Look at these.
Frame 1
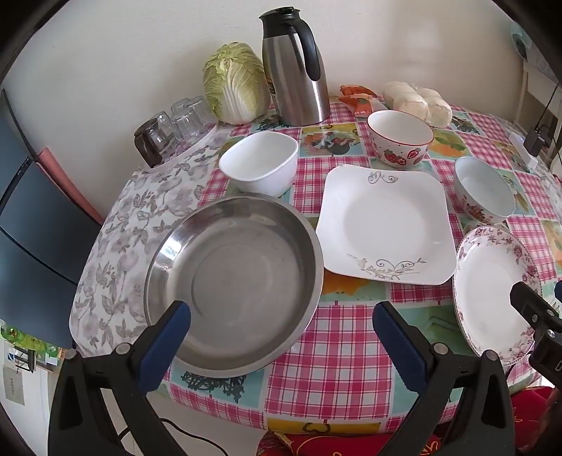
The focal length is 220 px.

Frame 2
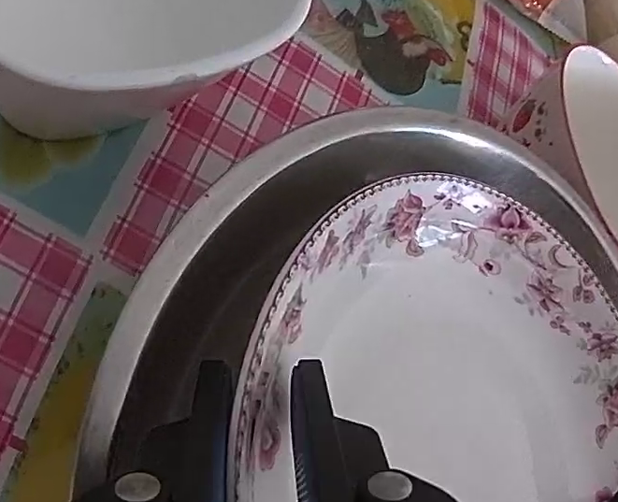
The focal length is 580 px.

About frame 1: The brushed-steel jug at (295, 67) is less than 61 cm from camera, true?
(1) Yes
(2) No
1
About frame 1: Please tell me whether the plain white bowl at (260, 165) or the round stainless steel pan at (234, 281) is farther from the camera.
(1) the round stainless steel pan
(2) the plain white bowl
2
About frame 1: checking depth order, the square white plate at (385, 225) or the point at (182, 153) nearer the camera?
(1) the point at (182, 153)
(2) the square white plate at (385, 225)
2
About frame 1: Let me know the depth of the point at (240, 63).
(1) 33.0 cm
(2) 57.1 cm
1
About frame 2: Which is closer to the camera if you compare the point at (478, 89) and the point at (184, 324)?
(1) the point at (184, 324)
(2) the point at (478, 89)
1
